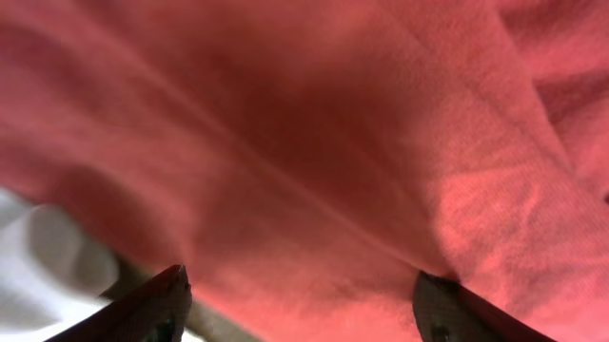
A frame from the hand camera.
> Suppose the white cloth near (58, 266) moved straight down the image without any sideways drift. Would it end up in the right half of the frame?
No.
> Suppose a robot must pull the white cloth near (58, 266), not push it, so it ends up further off-centre in the image. Which side of the white cloth near (58, 266) should the gripper hold, left or right?
Left.
